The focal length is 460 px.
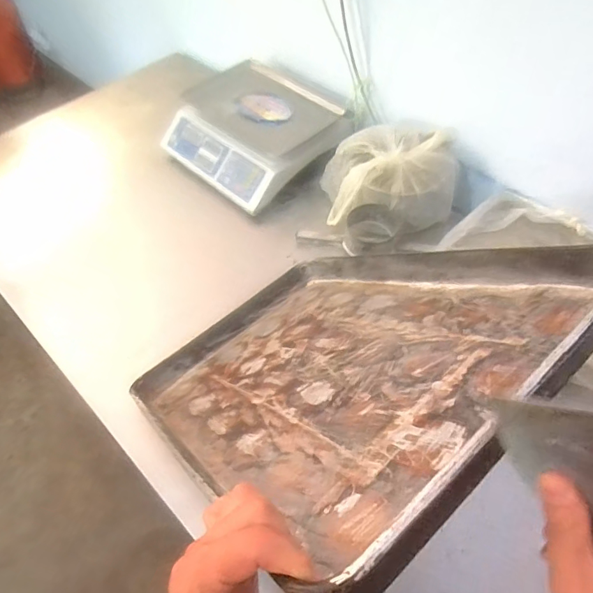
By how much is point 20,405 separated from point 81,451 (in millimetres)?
336

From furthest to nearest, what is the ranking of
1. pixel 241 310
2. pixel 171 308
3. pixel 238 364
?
pixel 171 308 → pixel 241 310 → pixel 238 364

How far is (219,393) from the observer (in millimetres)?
664

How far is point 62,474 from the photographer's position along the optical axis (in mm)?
1475

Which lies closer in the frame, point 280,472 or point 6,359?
point 280,472

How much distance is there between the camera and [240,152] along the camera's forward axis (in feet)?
3.305

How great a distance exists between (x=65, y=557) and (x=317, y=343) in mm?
1215

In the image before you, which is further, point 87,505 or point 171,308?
point 87,505

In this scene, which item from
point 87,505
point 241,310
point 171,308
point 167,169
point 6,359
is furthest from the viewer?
point 6,359

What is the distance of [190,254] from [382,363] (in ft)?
2.144

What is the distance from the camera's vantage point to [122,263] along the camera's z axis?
1056 mm

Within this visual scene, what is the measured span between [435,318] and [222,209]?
652 millimetres

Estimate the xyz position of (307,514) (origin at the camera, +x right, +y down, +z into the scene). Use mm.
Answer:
(9, 172, 362)

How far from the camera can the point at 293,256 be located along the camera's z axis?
3.170 ft

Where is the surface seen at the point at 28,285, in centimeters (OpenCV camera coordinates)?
(-56.3, -2.3, 96.8)

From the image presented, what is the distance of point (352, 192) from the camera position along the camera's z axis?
90.9cm

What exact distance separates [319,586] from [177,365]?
58.0 centimetres

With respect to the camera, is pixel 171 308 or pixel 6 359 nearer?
pixel 171 308

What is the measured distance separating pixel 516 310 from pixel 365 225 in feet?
1.659

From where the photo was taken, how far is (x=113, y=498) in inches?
55.17

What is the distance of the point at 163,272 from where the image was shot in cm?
104.2

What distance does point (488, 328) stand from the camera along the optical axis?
0.478 meters

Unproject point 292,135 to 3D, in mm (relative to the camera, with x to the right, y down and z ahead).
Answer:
(-8, -353, 1012)
